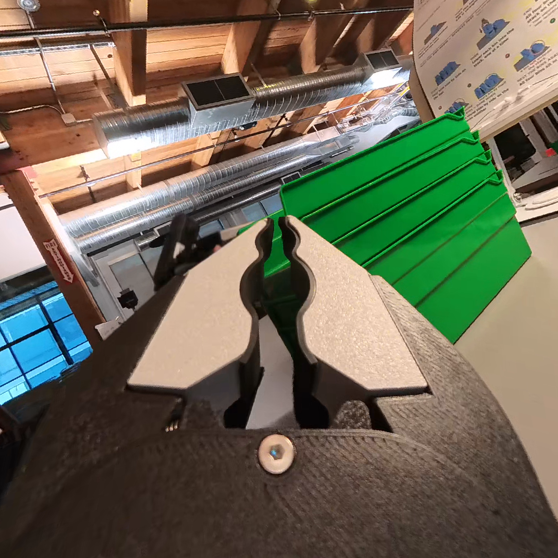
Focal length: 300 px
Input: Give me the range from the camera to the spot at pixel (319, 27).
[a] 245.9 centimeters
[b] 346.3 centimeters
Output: [b]
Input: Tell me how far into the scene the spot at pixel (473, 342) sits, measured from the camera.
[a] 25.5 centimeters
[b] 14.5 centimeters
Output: [a]
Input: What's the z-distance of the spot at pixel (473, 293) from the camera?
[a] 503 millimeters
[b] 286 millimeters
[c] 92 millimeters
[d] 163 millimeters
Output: [b]
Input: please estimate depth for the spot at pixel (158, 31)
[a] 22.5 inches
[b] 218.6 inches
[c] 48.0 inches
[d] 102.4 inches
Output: [d]
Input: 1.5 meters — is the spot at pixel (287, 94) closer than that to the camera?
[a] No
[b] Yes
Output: [a]
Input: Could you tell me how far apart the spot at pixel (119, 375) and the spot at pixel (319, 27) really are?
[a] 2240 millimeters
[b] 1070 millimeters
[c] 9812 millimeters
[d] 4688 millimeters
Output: [d]
